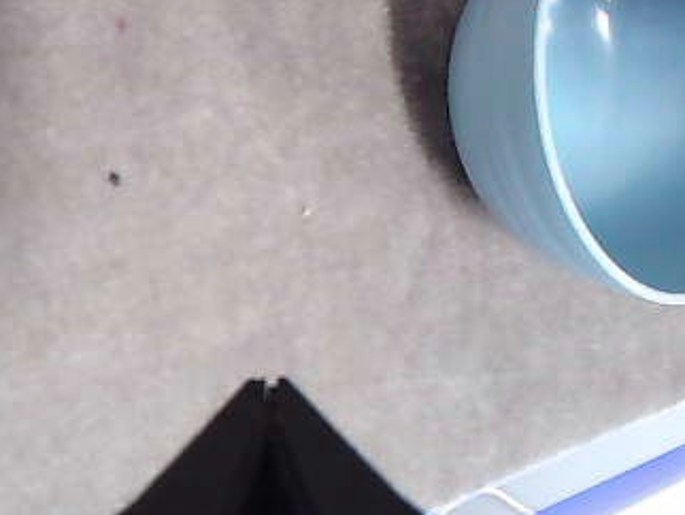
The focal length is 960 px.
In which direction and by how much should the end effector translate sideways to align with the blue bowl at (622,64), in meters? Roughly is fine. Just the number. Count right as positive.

0.12

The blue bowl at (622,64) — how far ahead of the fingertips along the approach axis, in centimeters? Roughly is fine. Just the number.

22

